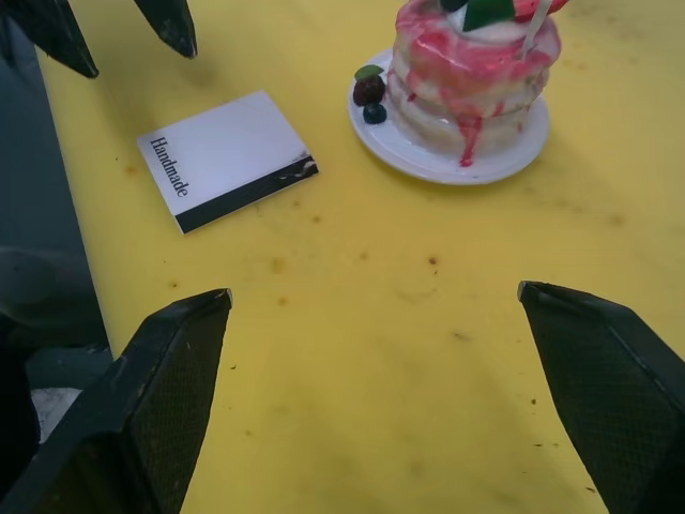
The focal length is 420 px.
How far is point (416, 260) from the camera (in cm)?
21.5
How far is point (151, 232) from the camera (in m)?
0.221
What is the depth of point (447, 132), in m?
0.221
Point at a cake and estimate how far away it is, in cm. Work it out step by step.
Pixel: (462, 88)
Endpoints: (387, 83), (545, 83)
Apparent span = 545 - 387 = 158 px
Real span: about 8.2 cm
Depth = focal length * real span / apparent span = 420 * 8.2 / 158 = 21.8 cm
